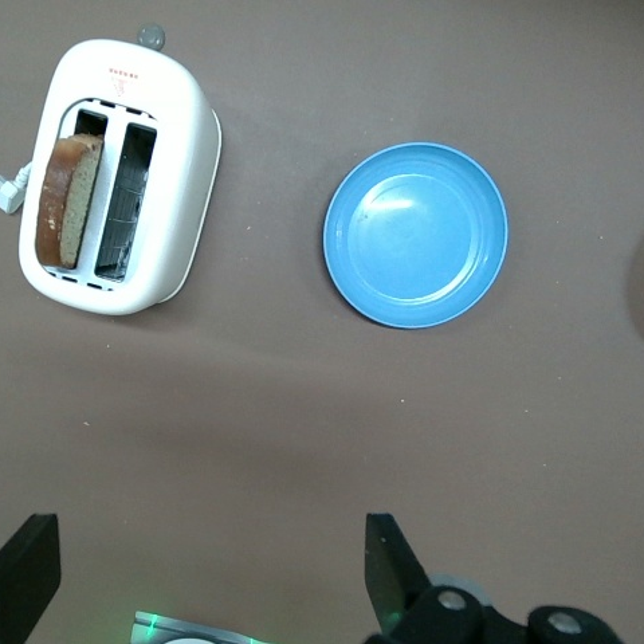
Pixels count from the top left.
> Which half of the photo would you search to find the toaster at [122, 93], right or left?
left
> Which sideways direction, right or left, would not bring the gripper nearer to the toaster as the camera sees it?
right
